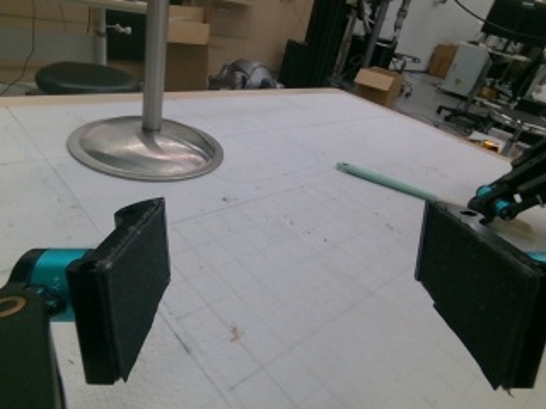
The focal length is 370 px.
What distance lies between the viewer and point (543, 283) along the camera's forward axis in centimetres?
6.6

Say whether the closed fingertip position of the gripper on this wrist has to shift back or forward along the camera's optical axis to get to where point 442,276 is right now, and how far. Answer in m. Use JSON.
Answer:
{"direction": "back", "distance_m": 0.021}

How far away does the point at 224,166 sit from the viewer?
1.209 feet

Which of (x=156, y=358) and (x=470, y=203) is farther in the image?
(x=470, y=203)

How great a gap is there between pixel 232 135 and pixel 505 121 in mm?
1984

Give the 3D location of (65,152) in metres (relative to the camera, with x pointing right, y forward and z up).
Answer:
(-0.187, 0.326, 0.047)

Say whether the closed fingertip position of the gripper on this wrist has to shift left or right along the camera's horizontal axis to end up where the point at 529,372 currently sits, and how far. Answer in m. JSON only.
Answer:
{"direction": "right", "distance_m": 0.043}

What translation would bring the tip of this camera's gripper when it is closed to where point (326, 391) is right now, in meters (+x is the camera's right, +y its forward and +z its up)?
(0.021, 0.068, -0.084)

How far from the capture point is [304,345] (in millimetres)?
203

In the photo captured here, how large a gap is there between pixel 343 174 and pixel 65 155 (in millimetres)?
278

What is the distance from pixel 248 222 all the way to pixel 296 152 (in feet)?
0.56

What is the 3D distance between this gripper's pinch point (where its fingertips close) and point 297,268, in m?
0.15

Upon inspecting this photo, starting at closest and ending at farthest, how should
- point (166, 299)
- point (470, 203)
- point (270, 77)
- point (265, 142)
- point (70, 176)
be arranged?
point (166, 299) < point (70, 176) < point (470, 203) < point (265, 142) < point (270, 77)

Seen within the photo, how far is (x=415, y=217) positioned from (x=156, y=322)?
265 millimetres

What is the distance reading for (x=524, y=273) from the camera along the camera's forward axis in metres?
0.07

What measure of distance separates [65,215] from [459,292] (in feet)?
0.82

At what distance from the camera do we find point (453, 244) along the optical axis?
0.09 metres

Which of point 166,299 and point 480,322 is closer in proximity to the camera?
point 480,322

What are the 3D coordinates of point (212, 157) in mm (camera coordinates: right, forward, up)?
(-62, 375, 48)

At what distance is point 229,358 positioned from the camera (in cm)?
18.5

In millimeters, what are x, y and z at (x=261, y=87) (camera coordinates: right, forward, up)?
(-80, 2573, 813)

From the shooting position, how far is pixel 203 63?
7.459ft

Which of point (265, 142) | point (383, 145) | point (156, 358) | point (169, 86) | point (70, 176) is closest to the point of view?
point (156, 358)

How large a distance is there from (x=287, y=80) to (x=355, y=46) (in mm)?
887

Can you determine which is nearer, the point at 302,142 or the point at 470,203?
the point at 470,203

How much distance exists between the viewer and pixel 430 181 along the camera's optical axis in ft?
1.47

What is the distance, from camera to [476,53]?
3600 mm
